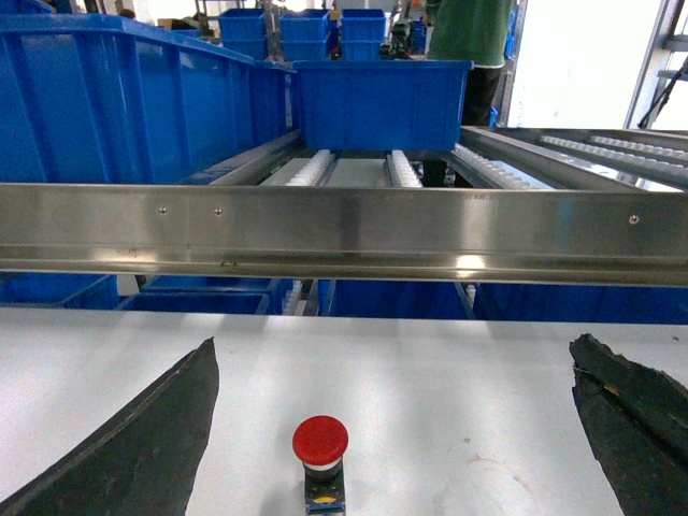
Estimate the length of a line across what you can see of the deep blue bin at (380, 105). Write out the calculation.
Actual size ~ 32.5 cm
Edge pixels: (302, 105), (461, 105)
Size in pixels = 461 - 302 = 159 px
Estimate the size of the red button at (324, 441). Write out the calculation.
Actual size ~ 3.7 cm
Edge pixels: (292, 441), (347, 441)
Size in pixels = 347 - 292 = 55 px
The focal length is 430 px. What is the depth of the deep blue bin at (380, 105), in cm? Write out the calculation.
Distance = focal length * actual size / size in pixels = 430 * 32.5 / 159 = 87.9 cm
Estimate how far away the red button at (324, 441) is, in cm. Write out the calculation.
Distance = focal length * actual size / size in pixels = 430 * 3.7 / 55 = 28.9 cm
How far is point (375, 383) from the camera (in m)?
0.439
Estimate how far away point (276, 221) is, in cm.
43.1
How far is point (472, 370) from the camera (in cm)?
45.6
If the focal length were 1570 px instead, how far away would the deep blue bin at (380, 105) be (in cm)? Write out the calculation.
Distance = focal length * actual size / size in pixels = 1570 * 32.5 / 159 = 320.9 cm
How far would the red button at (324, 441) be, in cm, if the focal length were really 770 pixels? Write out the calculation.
Distance = focal length * actual size / size in pixels = 770 * 3.7 / 55 = 51.8 cm
